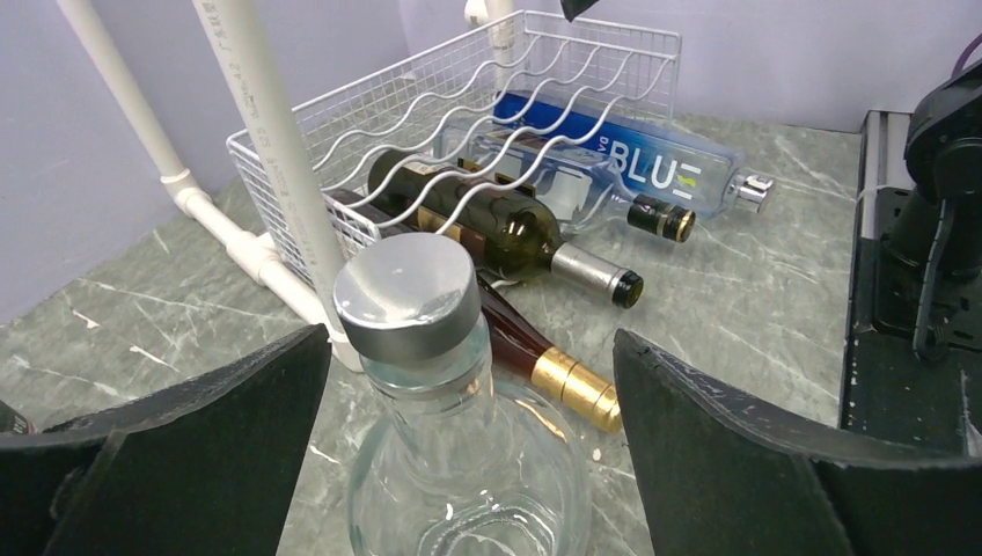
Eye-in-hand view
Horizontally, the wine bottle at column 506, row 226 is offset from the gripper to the right.
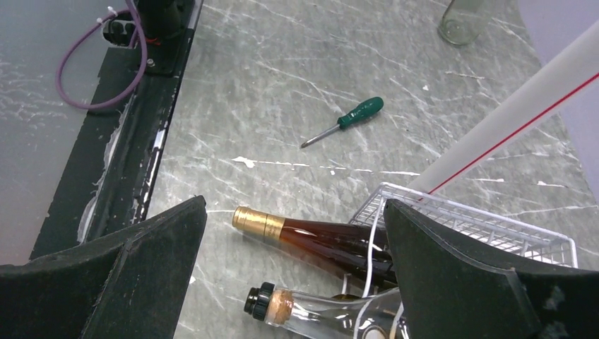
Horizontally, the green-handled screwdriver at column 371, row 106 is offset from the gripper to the right.
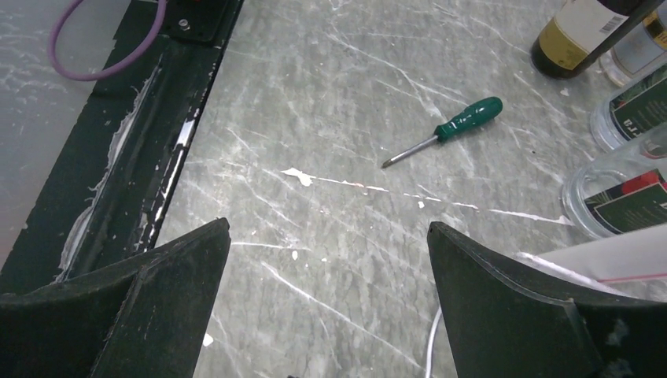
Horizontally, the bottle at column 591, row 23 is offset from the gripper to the right.
